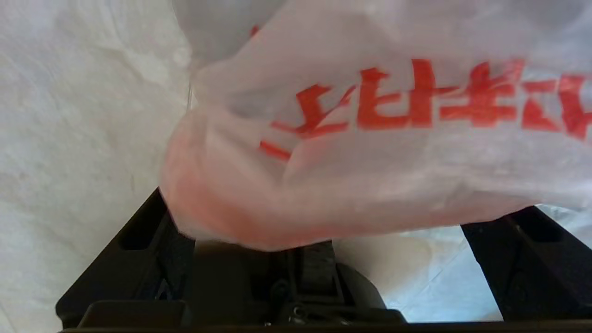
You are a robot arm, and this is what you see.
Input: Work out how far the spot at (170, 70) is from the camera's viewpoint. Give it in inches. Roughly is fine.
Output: 14in
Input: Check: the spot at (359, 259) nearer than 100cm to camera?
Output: Yes
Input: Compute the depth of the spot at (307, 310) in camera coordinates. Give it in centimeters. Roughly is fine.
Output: 33cm
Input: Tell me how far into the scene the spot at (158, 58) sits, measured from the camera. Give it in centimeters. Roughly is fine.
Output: 34cm
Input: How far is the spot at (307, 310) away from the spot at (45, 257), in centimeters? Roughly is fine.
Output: 47cm
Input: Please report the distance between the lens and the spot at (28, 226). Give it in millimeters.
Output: 462mm
